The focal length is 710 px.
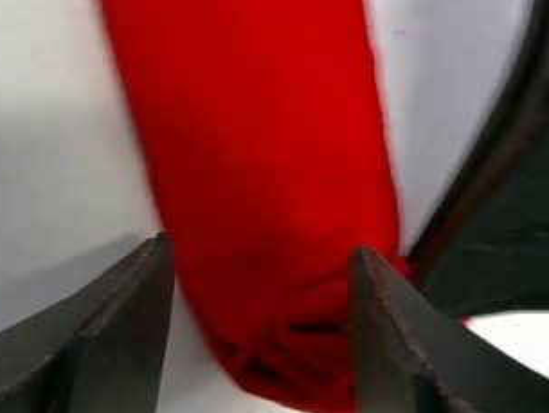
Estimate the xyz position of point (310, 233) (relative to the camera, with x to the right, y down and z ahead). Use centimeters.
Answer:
(1.0, 0.7, 19.0)

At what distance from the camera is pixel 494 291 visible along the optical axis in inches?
7.26

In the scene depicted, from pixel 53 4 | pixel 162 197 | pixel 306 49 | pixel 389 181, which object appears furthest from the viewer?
pixel 389 181

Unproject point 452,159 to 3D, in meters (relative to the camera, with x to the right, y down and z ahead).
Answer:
(0.062, -0.017, 0.245)

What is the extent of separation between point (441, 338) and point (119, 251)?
0.089m

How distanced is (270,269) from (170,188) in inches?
1.36

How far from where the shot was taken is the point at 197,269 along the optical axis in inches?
6.81

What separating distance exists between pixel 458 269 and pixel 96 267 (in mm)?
91

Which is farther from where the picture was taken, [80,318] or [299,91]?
[299,91]

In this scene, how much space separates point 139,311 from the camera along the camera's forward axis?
4.55 inches

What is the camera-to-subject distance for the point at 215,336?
176mm

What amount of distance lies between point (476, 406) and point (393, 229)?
14.6 centimetres

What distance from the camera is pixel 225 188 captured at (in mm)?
175

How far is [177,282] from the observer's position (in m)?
0.173

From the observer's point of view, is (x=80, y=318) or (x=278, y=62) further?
(x=278, y=62)

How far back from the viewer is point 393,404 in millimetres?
87

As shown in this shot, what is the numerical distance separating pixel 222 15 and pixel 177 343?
0.265 ft

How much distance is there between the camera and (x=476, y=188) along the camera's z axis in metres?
0.175

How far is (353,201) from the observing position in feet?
0.662

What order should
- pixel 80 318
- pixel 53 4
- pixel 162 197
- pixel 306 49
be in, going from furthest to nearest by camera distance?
pixel 306 49, pixel 162 197, pixel 53 4, pixel 80 318

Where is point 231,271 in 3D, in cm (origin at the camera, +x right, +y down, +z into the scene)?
(-1.1, 1.6, 17.7)

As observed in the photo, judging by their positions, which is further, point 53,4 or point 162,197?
point 162,197

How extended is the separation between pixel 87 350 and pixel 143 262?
0.129 feet
